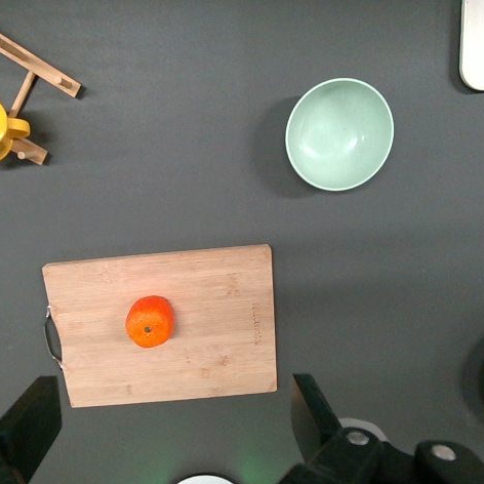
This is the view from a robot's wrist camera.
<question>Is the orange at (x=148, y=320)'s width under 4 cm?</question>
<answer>No</answer>
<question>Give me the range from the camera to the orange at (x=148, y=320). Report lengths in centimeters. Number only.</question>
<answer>53.6</answer>
